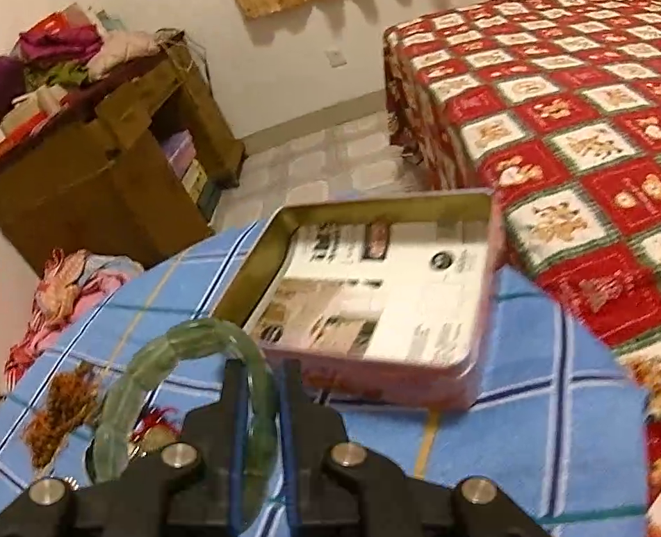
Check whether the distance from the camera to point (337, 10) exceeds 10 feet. No.
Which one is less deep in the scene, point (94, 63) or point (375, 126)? Point (94, 63).
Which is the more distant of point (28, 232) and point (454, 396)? Point (28, 232).
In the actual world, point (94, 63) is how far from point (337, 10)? 3.8 feet.
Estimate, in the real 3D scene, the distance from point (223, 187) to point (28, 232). 3.4 feet.
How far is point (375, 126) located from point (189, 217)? 3.5 feet.
